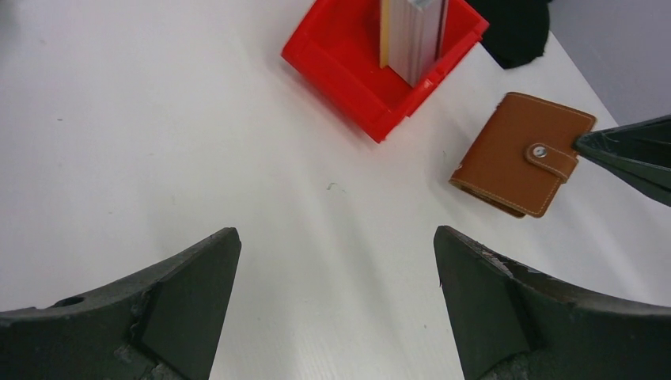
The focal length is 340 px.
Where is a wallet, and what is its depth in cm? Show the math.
Position in the image: (521, 160)
Edge pixels: (482, 130), (570, 174)
Size in the image = √((570 - 482)² + (174 - 130)²) = 98 px
True size ≈ 7.9 cm
Depth = focal length × true size / size in the image = 340 × 7.9 / 98 = 27.4 cm
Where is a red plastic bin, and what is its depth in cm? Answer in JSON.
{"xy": [322, 36], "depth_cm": 32.5}
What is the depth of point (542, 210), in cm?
27.0
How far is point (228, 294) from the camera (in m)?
0.132
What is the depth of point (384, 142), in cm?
33.7
